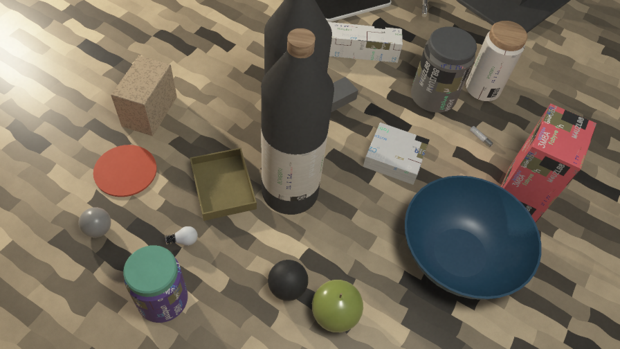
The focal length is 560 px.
**Question:** Which one is more distant from the lens: the ball at (95,222) or the battery at (481,136)?
**Answer:** That would be the battery.

**Question:** distance from camera to the jar at (496,60)?
**Answer:** Roughly 35.8 inches.

**Question:** Which one is more in the foreground, point (342,321) or the tray at (223,183)?
**Answer:** Going with point (342,321).

